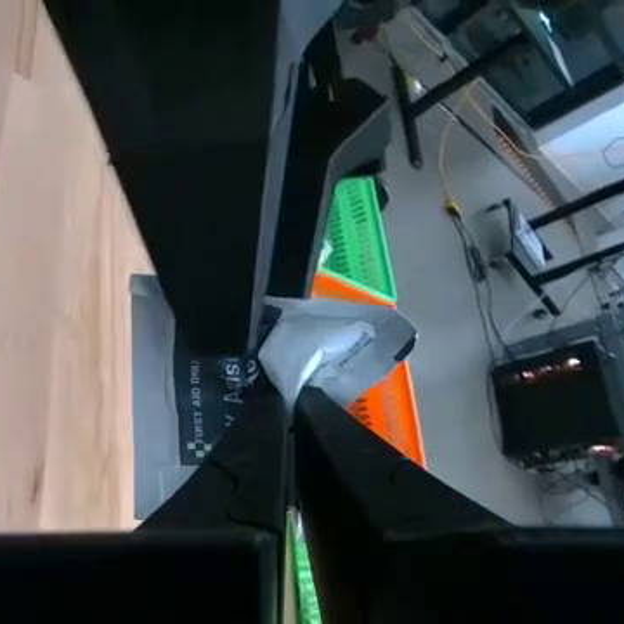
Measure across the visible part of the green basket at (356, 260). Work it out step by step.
Real size ≈ 5.0 cm
Opposite edges: (331, 248), (386, 237)
Size in pixels = √((386 − 331)² + (248 − 237)²) = 56 px
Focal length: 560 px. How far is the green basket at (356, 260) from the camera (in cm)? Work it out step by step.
Distance = focal length × real size / size in pixels = 560 × 5.0 / 56 = 50.0 cm
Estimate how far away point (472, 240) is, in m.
3.212
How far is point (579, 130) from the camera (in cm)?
443.2
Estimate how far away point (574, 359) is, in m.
2.576
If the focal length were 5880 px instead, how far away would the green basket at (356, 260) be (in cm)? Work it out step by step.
Distance = focal length × real size / size in pixels = 5880 × 5.0 / 56 = 525.0 cm
